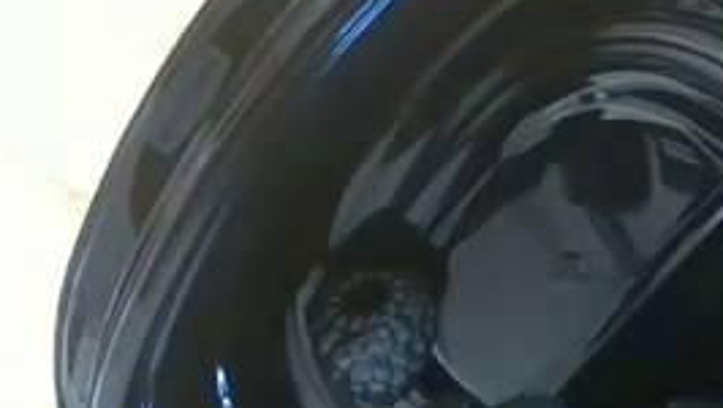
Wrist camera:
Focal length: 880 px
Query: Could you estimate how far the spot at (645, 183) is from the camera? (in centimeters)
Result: 14.5 cm
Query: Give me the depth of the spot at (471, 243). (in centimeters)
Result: 15.2 cm
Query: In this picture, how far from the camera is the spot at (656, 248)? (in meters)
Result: 0.148 m
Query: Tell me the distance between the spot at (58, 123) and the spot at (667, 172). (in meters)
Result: 0.102 m
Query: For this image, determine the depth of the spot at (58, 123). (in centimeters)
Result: 15.7 cm
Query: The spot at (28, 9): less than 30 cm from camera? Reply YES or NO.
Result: YES
